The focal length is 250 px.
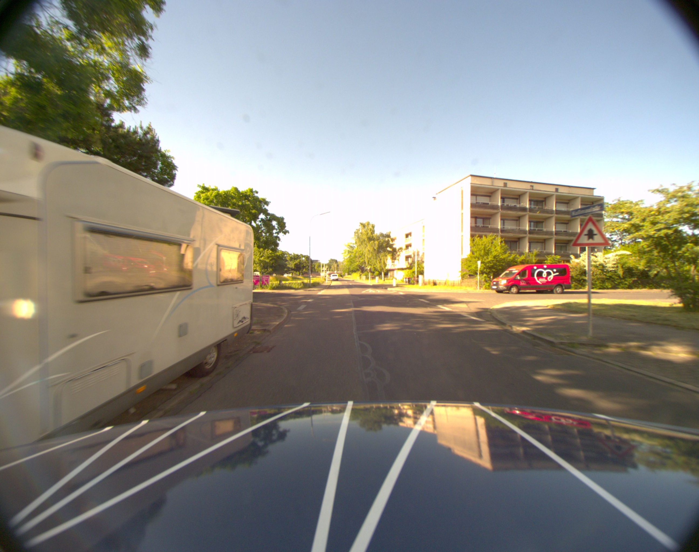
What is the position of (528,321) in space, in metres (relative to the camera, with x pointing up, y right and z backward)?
(-1.52, 6.37, -8.81)

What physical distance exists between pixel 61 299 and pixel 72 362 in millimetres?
506

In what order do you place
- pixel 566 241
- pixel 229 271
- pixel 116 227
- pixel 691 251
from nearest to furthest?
1. pixel 116 227
2. pixel 229 271
3. pixel 691 251
4. pixel 566 241

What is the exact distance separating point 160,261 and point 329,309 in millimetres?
9398

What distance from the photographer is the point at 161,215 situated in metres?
2.70

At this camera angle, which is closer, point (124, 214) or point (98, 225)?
point (98, 225)

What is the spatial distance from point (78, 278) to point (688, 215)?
44.2 ft

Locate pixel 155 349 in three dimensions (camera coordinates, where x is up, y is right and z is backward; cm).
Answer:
(-77, -212, -266)

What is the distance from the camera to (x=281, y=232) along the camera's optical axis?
34.6 meters

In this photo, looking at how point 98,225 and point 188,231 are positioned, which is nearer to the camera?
point 98,225

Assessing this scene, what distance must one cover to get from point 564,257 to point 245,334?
40325mm

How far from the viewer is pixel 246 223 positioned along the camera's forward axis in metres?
28.4

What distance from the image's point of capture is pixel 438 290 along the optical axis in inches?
937

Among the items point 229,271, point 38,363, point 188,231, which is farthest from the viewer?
point 229,271

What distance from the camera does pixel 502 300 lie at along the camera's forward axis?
15.5m

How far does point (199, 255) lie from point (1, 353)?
2.07 m

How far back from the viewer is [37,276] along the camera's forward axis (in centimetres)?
164

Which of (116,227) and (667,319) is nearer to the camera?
(116,227)

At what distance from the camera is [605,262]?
25.6m

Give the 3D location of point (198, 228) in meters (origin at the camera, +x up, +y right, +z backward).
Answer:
(0.68, -2.08, -3.36)

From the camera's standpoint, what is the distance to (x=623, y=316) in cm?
855

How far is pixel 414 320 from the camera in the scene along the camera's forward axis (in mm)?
8915

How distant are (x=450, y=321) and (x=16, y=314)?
9.50 metres
